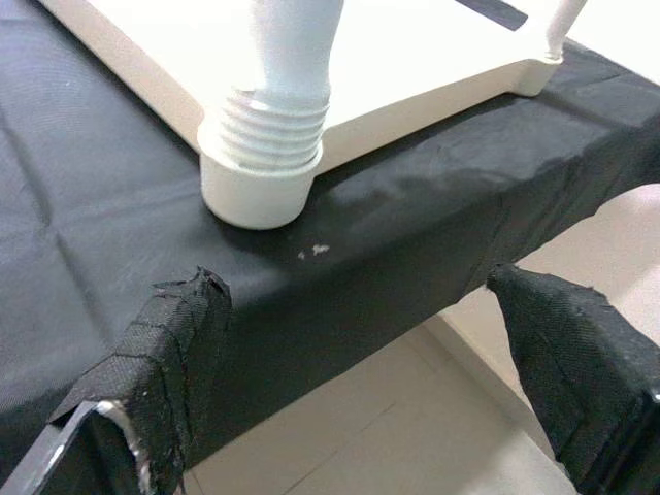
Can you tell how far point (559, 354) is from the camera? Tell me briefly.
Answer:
Point (559, 354) is at a depth of 0.077 m.
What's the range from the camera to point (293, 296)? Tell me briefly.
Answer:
The camera is separated from point (293, 296) by 0.177 m.
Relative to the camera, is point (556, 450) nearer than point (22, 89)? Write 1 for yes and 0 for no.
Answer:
1
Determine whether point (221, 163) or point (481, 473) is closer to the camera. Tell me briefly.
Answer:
Comparing point (221, 163) with point (481, 473), the nearer to the camera is point (221, 163).
